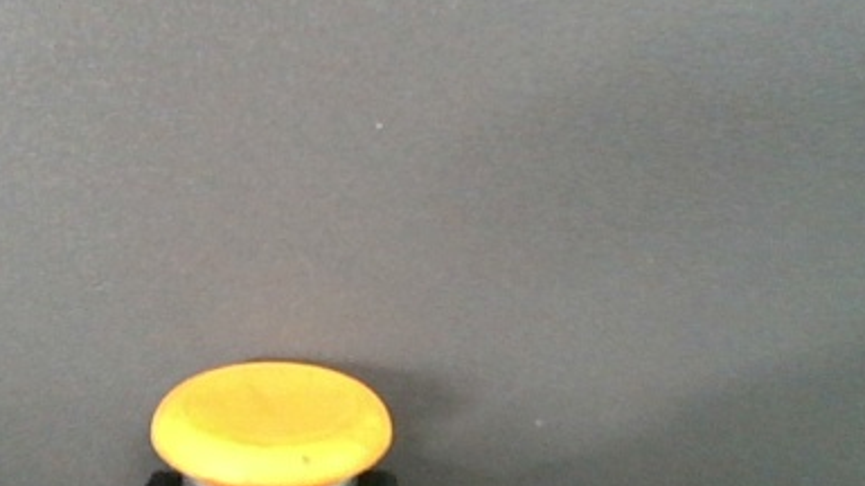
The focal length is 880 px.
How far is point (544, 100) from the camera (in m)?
0.152
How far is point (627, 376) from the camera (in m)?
0.160
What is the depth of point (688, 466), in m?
0.162
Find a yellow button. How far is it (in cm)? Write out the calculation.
Location: (266, 428)
Edge pixels: (152, 429), (390, 429)
Size in the image = 390 - 152 = 238 px
Real size: about 3.9 cm
Distance = focal length * real size / size in the image = 880 * 3.9 / 238 = 14.4 cm
